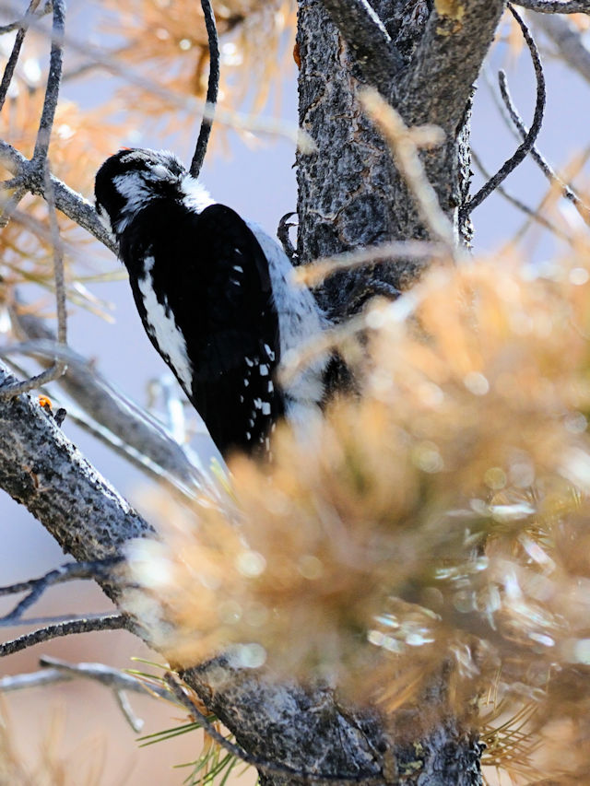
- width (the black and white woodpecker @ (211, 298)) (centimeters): 7.4
